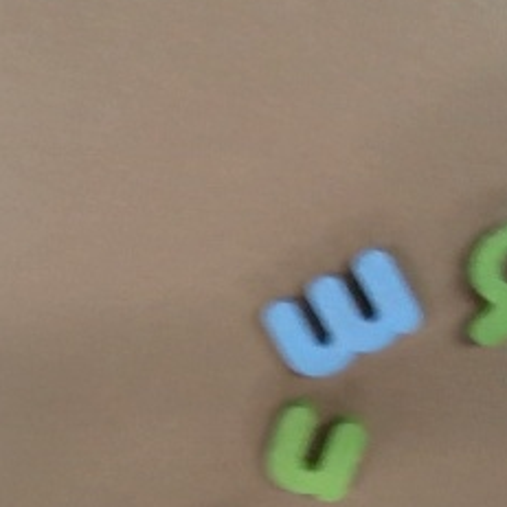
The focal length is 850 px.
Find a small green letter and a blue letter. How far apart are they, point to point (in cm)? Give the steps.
Small green letter: at (317, 451), depth ~ 24.0 cm
Blue letter: at (343, 312), depth ~ 22.5 cm
Offset across the image ~ 4.0 cm
Depth offset = 24.0 - 22.5 = 1.5 cm
Distance = sqrt(offset across the image**2 + depth offset**2) = sqrt(4.0**2 + 1.5**2) = 4.3 cm
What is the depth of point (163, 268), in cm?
23.3
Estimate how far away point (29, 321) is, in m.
0.24
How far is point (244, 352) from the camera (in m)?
0.24
